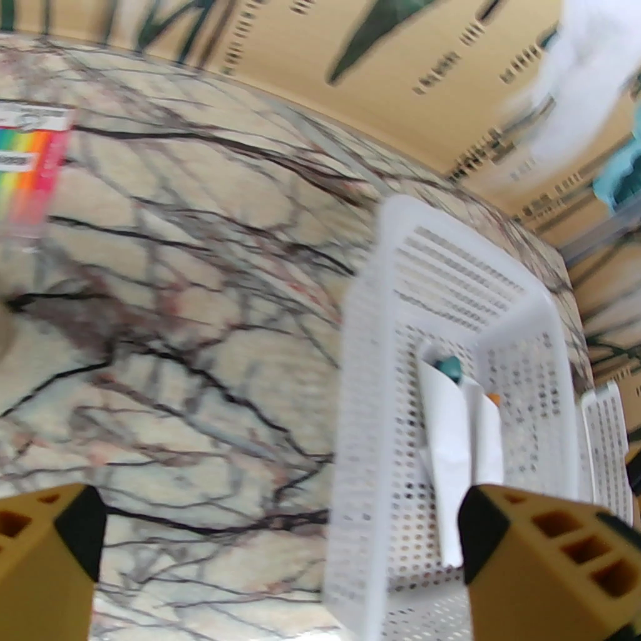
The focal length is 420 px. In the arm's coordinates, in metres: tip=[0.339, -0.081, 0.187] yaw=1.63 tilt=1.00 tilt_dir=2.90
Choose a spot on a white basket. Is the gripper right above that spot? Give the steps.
White basket: pixel (435, 281)
Where the gripper would land: (142, 495)
Offset right in the picture ≈ 0.231 m
Offset up in the picture ≈ 0.183 m
Picture right, in the arm's axes = (cos(yaw), sin(yaw)) = (cos(1.63), sin(1.63)) = (-0.059, 0.998)
Picture up, in the arm's axes = (-sin(yaw), cos(yaw)) = (-0.998, -0.059)
Move = offset right · picture right + offset up · picture up = 0.231 · (-0.059, 0.998) + 0.183 · (-0.998, -0.059) = (-0.196, 0.220) m
New position = tip + move = (0.339, -0.081) + (-0.196, 0.220) = (0.143, 0.139) m
Length of the move = √((-0.196)² + 0.220²) = 0.295 m
Lined up (within 0.02 m)? 0.295 ≥ 0.02, so no
